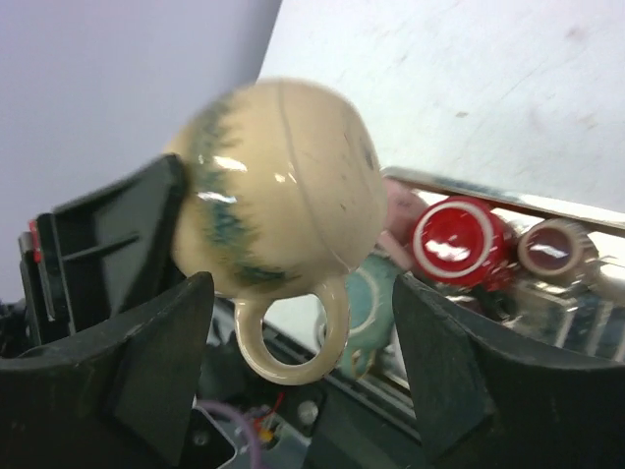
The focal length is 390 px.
how far away is the surface at (620, 346) from the mug located at (284, 187)
Report lengths in millimetres. No need to be exact. Reply in plain English. Answer: Looks like 353 mm.
Compute the depth of the surface at (447, 115) in camera coordinates. Report lengths in millimetres. No need to be exact. Reply in plain English. Answer: About 462 mm from the camera.
the depth at the mug located at (284, 187) in millimetres? No need to be exact. Reply in plain English. Answer: The mug located at (284, 187) sits about 142 mm away.
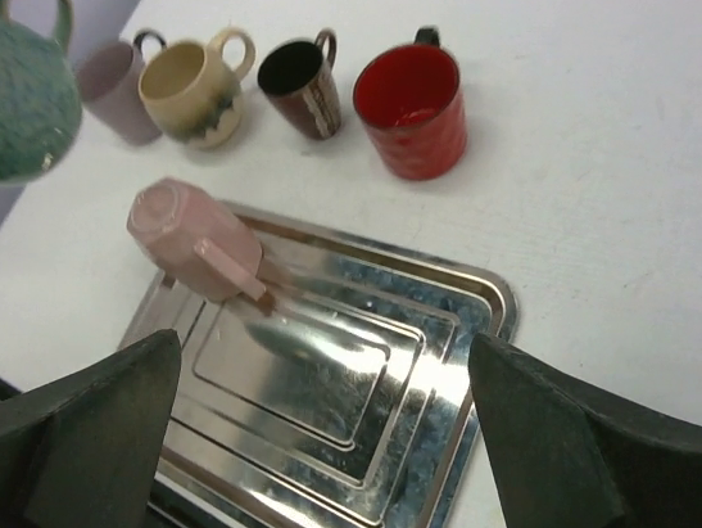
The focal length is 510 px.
how far away is the matte pink mug located at (190, 237) from the ridged steel tray located at (439, 397)
Report lengths in millimetres. No need to be exact. Reply in plain English. Answer: Looks like 237 mm.
Compute the depth of the matte pink mug located at (190, 237) in camera coordinates. Report lengths in millimetres. No need to be exact. Reply in plain English. Answer: About 411 mm from the camera.
the depth at the ridged steel tray located at (439, 397) in millimetres? No need to be exact. Reply in plain English. Answer: The ridged steel tray located at (439, 397) sits about 388 mm away.
